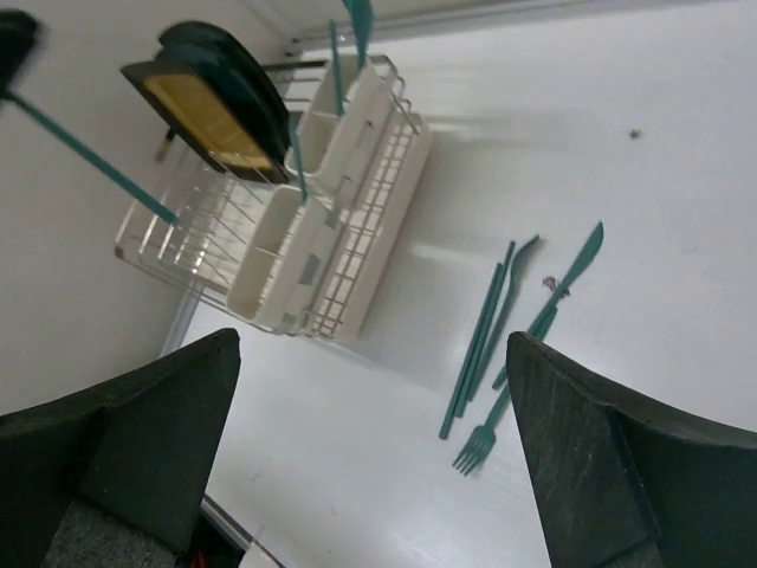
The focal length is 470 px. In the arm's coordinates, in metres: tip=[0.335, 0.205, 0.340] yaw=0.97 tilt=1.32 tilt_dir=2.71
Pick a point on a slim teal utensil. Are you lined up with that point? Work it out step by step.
Slim teal utensil: pixel (595, 239)
Where the gripper would land, going straight down: (588, 423)
Offset right in the picture ≈ 0.032 m
Offset up in the picture ≈ 0.165 m
Picture right, in the arm's axes = (cos(yaw), sin(yaw)) = (cos(0.97), sin(0.97)) = (0.565, 0.825)
Picture up, in the arm's axes = (-sin(yaw), cos(yaw)) = (-0.825, 0.565)
Move = offset right * picture right + offset up * picture up = 0.032 * (0.565, 0.825) + 0.165 * (-0.825, 0.565) = (-0.118, 0.120) m
Goal = tip + move = (0.335, 0.205) + (-0.118, 0.120) = (0.217, 0.325) m
Length of the move = sqrt((-0.118)^2 + 0.120^2) = 0.168 m
Lined up (within 0.02 m)? 0.168 >= 0.02, so no
